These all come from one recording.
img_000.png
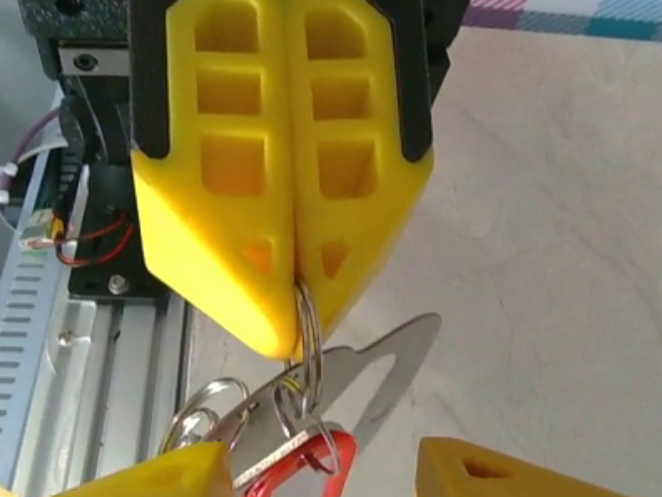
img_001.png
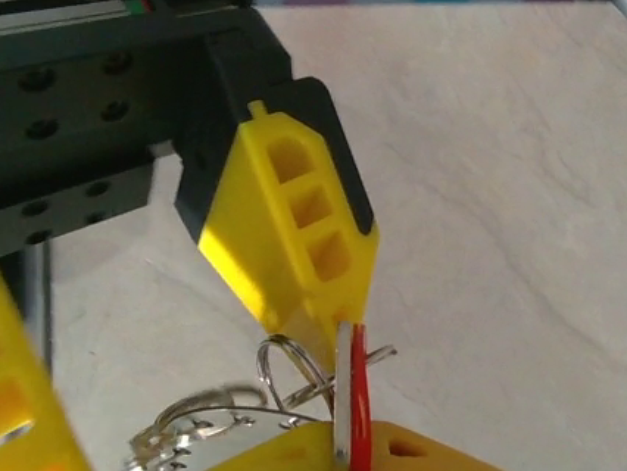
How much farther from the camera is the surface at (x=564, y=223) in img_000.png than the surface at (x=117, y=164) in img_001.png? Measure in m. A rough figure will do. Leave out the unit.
0.40

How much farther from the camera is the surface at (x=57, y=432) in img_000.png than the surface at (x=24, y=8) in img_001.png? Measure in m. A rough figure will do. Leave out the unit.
0.27

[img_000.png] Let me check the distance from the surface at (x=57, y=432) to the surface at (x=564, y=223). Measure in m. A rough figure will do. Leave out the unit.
0.42

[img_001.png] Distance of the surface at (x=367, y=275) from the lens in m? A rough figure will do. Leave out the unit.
0.14

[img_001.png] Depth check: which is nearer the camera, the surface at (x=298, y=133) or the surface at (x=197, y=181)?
surface at (x=298, y=133)

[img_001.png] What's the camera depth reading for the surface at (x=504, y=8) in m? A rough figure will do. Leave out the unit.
0.72

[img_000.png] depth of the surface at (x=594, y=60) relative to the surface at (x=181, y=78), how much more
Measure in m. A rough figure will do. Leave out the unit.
0.60

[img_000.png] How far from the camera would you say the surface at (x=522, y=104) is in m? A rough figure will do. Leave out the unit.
0.64

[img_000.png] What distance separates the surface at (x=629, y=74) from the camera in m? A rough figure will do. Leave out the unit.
0.69

